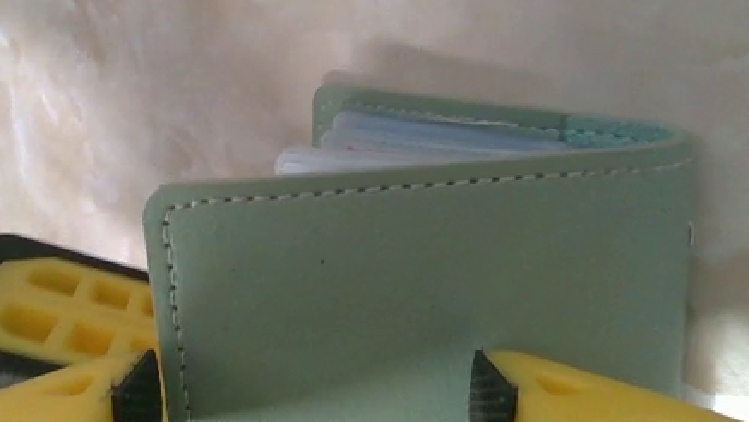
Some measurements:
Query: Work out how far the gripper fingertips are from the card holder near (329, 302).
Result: Roughly 1.2 cm.
